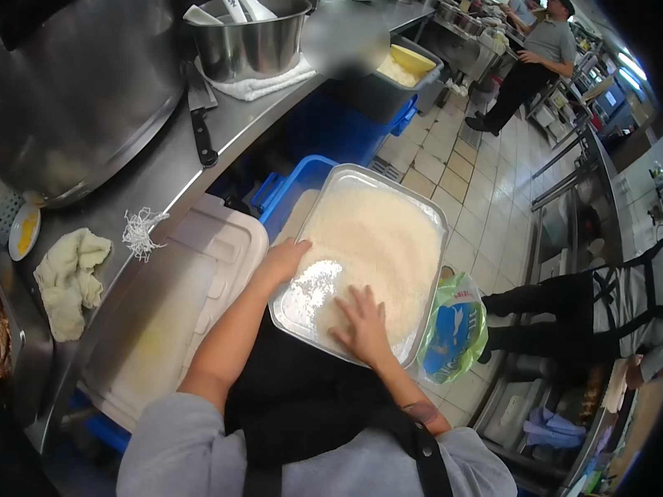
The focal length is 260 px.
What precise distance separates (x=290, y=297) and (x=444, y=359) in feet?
1.830

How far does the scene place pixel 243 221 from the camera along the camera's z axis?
46.2cm

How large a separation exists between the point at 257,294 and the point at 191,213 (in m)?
0.222

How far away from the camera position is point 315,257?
57.3cm

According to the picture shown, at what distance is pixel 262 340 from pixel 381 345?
0.955 ft

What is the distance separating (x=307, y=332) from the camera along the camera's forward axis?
1.690 ft

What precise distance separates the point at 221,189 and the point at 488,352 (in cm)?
161.8

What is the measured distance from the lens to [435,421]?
0.358 m

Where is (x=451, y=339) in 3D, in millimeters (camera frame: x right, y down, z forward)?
(438, 314, 797)

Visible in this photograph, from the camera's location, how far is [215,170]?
0.996ft

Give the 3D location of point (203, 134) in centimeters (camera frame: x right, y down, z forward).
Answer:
(-16.4, -15.5, 28.3)

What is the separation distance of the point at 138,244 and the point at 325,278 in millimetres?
398

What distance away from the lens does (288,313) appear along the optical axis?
52.1 cm

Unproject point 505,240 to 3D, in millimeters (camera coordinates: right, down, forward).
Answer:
(1223, -68, 1476)

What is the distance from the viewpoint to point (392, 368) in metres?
0.430

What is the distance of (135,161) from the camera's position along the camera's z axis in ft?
0.845

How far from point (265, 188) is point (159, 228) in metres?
0.397

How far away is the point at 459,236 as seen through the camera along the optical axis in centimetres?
137.0
